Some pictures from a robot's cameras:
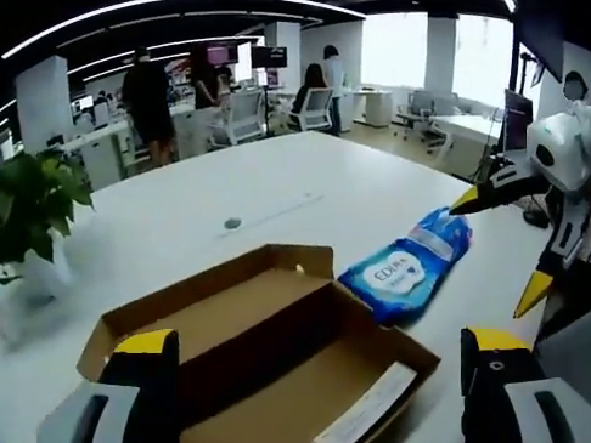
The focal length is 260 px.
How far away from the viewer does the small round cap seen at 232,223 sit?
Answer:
In camera coordinates, the small round cap seen at 232,223 has a depth of 22.1 in.
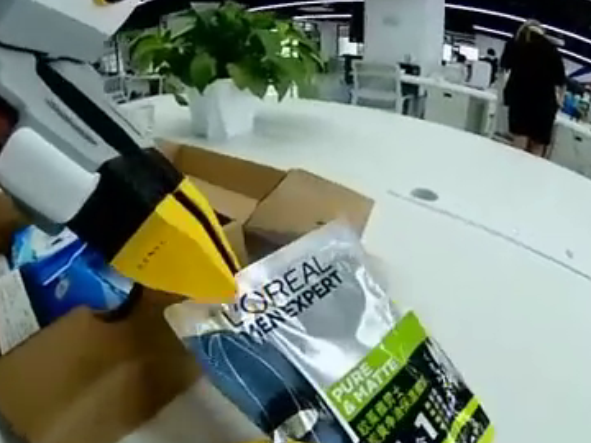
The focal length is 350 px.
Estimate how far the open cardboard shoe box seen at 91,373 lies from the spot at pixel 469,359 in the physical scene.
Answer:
The actual distance between the spot at pixel 469,359 and the open cardboard shoe box seen at 91,373 is close to 9.1 in.
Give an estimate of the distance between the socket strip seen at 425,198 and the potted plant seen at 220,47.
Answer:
A straight line from the socket strip seen at 425,198 to the potted plant seen at 220,47 would be 17.7 in long.
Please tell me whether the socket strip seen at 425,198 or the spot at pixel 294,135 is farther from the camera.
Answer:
Of the socket strip seen at 425,198 and the spot at pixel 294,135, the camera is farther from the spot at pixel 294,135.
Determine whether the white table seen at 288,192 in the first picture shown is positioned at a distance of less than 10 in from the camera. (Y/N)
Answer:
N
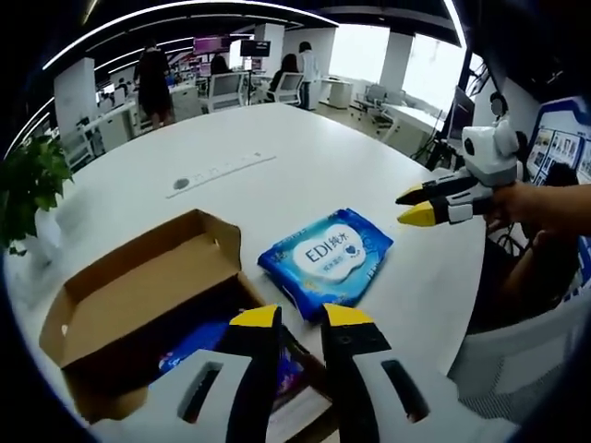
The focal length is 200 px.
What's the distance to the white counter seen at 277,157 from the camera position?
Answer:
The white counter seen at 277,157 has a depth from the camera of 19.3 in.
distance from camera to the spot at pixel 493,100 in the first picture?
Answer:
The depth of the spot at pixel 493,100 in the first picture is 125.6 in.
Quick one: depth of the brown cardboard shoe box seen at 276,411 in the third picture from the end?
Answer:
The estimated depth of the brown cardboard shoe box seen at 276,411 in the third picture from the end from the camera is 9.1 in.
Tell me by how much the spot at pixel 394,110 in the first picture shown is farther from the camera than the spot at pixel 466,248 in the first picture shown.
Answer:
The spot at pixel 394,110 in the first picture shown is more remote from the camera than the spot at pixel 466,248 in the first picture shown by 169.9 in.
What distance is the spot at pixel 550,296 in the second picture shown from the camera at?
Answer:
From the lens, the spot at pixel 550,296 in the second picture shown is about 10.5 in away.
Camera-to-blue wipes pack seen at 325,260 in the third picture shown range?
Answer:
The picture puts the blue wipes pack seen at 325,260 in the third picture shown at a depth of 9.6 in.
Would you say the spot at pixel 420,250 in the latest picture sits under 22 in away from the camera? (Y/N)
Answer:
Y
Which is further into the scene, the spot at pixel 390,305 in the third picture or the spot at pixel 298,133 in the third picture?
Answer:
Between the spot at pixel 390,305 in the third picture and the spot at pixel 298,133 in the third picture, the more distant from the lens is the spot at pixel 298,133 in the third picture.
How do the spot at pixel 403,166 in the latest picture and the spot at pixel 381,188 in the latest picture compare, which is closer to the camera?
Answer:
When the spot at pixel 403,166 in the latest picture and the spot at pixel 381,188 in the latest picture are compared by distance to the camera, the closer is the spot at pixel 381,188 in the latest picture.
